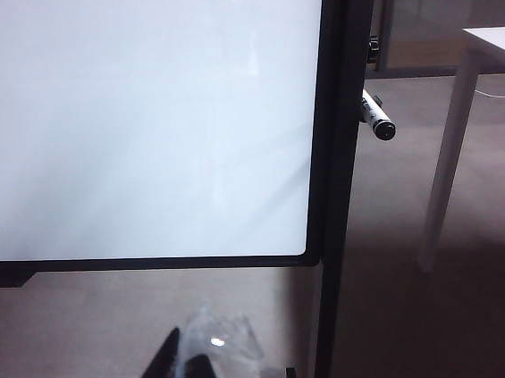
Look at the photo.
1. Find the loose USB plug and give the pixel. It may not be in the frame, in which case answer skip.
skip
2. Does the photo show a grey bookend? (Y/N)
N
3. Find a whiteboard. Give the pixel, then the depth in centimeters. It may not be in the frame, in which case answer skip.
(121, 105), 37 cm
4. Find a marker pen. Give the pixel, then the depth in centimeters. It may not be in the frame, in which case answer skip.
(378, 116), 35 cm
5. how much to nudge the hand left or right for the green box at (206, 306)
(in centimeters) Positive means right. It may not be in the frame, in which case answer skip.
skip
